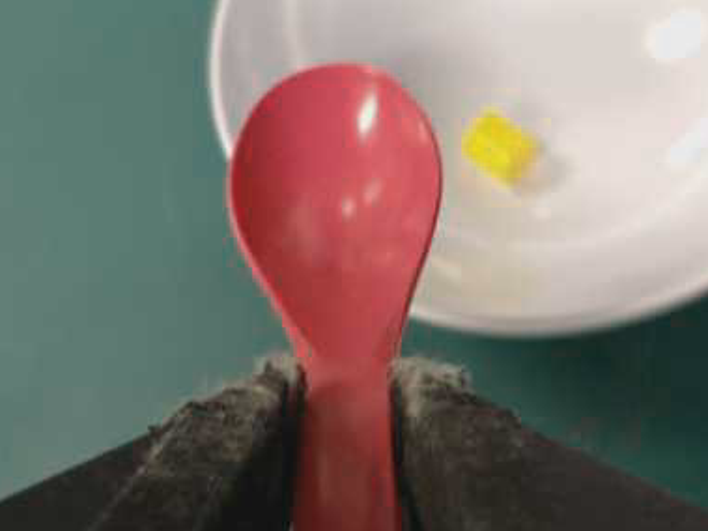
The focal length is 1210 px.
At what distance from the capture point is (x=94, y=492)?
0.102 m

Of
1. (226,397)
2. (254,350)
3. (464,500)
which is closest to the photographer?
(464,500)

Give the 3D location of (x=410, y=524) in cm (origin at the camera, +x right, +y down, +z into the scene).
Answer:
(0.6, 2.9, 13.4)

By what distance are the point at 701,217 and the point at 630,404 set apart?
0.156 ft

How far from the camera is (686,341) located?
0.959ft

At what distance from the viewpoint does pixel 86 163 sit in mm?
351

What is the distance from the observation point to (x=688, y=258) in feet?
0.846

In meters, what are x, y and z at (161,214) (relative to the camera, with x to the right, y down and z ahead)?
(-0.053, -0.014, 0.339)

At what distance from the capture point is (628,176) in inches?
11.82

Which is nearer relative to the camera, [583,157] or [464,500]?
[464,500]

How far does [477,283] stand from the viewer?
286 millimetres

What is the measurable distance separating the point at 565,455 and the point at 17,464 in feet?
0.764

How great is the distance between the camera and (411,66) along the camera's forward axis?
0.322 meters

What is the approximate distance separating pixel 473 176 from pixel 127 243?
9.8 centimetres

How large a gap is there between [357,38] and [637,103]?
74 mm

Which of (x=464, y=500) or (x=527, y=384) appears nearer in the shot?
(x=464, y=500)

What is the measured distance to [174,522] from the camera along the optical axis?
95 millimetres

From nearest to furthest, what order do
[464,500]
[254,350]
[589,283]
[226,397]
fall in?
[464,500], [226,397], [589,283], [254,350]

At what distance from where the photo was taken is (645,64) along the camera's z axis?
1.016 feet

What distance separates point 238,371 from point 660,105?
0.126 metres

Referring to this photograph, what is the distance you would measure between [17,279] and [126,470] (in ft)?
0.801

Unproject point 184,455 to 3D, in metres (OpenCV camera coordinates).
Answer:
(-0.016, 0.018, 0.113)

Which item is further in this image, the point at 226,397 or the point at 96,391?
the point at 96,391
